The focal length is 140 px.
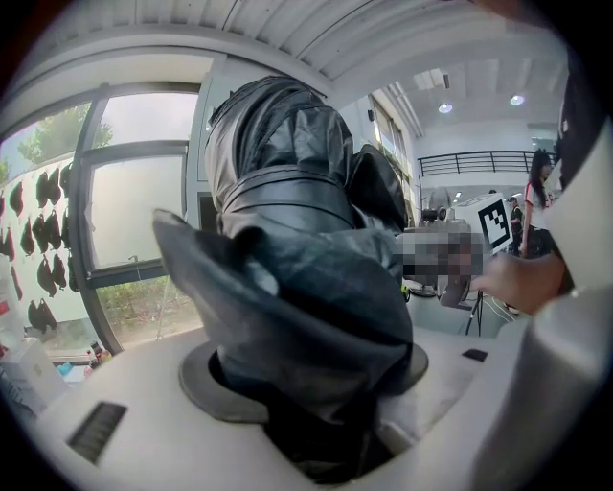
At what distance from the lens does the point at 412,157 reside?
466.5 cm

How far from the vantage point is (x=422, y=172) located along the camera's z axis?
4.997 metres

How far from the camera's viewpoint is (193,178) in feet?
1.089

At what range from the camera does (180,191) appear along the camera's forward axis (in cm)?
81.9

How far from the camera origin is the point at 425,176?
4.929 m

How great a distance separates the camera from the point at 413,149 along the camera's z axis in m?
4.729
